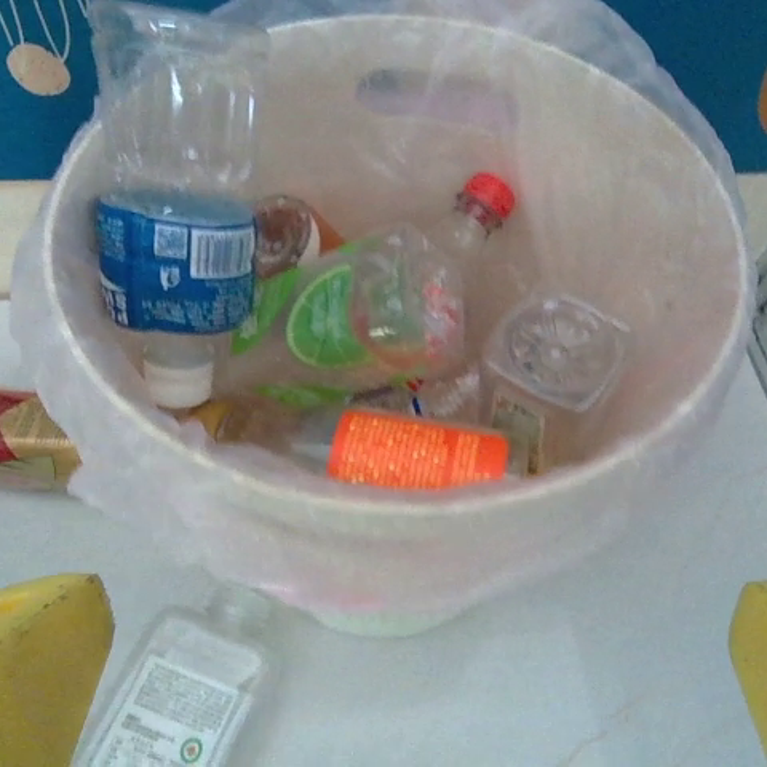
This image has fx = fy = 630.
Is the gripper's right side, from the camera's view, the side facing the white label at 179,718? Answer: no
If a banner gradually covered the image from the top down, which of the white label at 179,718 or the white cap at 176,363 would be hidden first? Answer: the white cap
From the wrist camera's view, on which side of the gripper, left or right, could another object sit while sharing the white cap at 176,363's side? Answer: left
